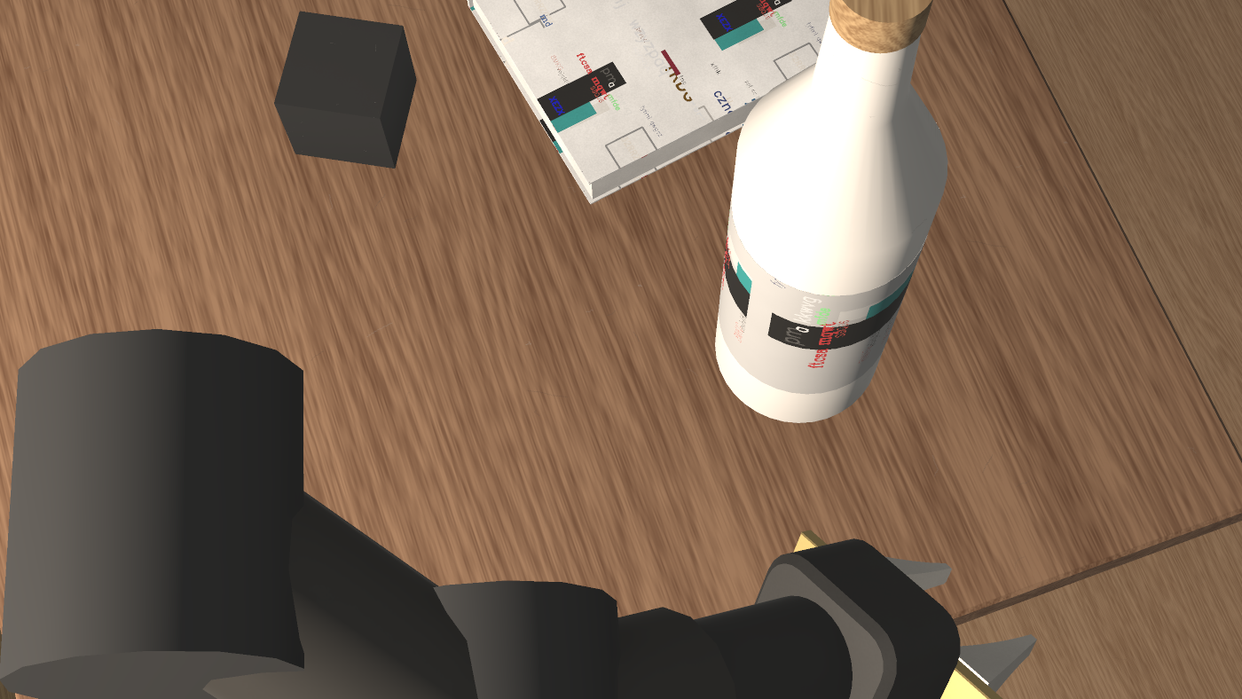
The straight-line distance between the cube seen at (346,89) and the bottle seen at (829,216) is 28.7 cm.
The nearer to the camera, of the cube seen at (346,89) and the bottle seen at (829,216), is the bottle.
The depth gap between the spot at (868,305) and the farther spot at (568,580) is 9.9 cm.
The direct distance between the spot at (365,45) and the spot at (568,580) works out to 26.5 cm.
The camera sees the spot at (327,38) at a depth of 77.2 cm.
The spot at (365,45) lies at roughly 77.0 cm from the camera.
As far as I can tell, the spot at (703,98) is 79.0 cm from the camera.
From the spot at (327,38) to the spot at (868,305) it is 30.1 cm.
